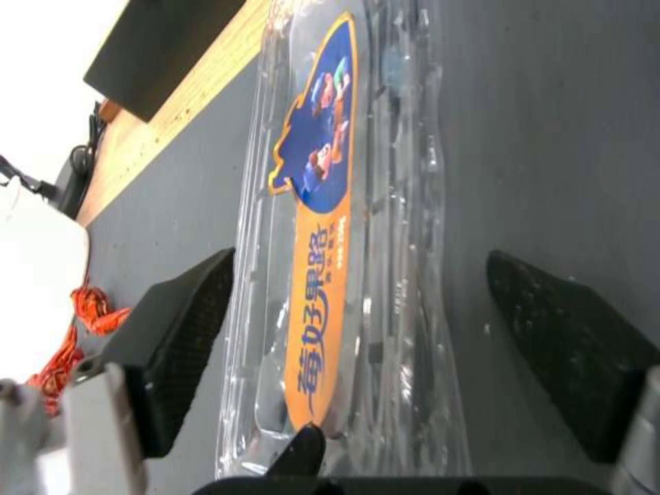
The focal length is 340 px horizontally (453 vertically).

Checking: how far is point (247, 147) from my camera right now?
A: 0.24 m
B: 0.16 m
A
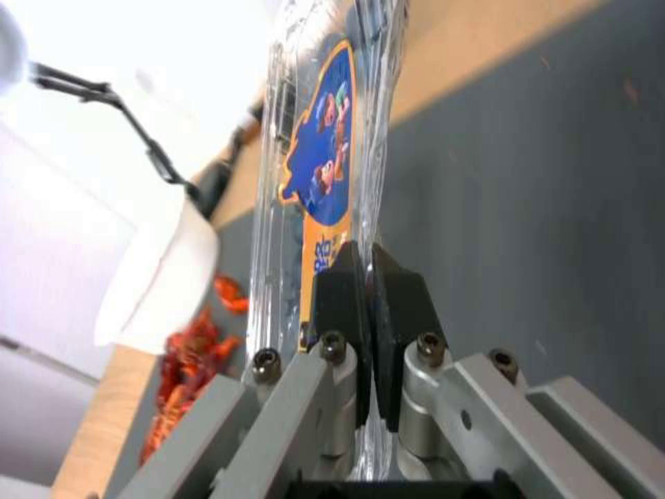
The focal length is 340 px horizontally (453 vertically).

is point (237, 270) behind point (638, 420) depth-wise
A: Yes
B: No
A
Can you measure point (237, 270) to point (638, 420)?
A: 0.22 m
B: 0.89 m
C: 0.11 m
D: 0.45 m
D
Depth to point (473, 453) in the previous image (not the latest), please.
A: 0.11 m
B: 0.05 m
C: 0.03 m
A
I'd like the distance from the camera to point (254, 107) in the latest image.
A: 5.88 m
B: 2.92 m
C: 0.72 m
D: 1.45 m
C
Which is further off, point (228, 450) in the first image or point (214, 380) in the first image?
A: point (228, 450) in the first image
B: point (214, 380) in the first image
B
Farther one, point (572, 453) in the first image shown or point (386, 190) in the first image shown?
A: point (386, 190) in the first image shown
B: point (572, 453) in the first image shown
A
